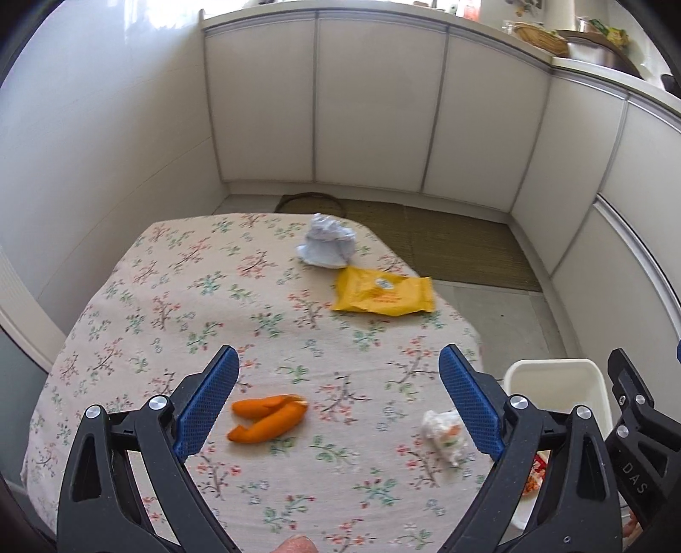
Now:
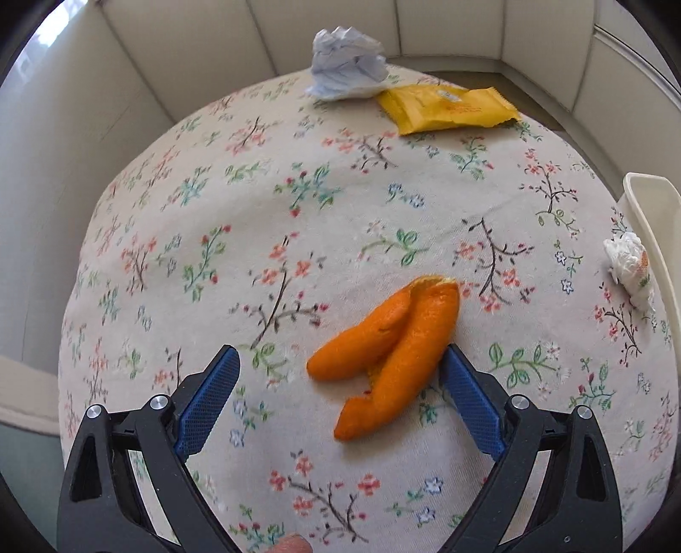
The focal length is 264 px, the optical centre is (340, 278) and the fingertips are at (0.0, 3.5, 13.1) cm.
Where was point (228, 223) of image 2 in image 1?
[222, 322]
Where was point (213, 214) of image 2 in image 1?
[216, 312]
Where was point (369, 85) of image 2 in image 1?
[333, 263]
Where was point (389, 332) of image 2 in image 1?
[267, 408]
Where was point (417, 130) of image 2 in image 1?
[342, 309]
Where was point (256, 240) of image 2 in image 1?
[233, 339]
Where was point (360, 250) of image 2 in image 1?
[277, 367]
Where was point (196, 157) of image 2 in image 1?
[219, 261]
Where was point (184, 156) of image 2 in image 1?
[212, 253]
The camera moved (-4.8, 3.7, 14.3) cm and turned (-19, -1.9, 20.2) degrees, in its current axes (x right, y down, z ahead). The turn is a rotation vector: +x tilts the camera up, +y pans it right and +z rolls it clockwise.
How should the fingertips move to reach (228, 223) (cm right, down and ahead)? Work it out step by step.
In image 1: (222, 322)
Lens distortion: too large to triangulate
Depth: about 16.3 cm
Right of the camera: about -7.5 cm
Down from the camera: about -3.7 cm
From the fingertips = (right, down, depth) - fingertips = (-7.5, -3.7, 16.3) - (0.0, 3.5, 13.1) = (-7.5, -7.2, 3.2) cm
Between the fingers? no
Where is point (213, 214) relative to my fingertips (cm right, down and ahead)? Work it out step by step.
In image 1: (216, 312)
Lens distortion: too large to triangulate
Depth: about 16.8 cm
Right of the camera: about -9.0 cm
Down from the camera: about -4.5 cm
From the fingertips = (right, down, depth) - fingertips = (-9.0, -4.5, 16.8) - (0.0, 3.5, 13.1) = (-9.0, -8.0, 3.7) cm
Between the fingers? no
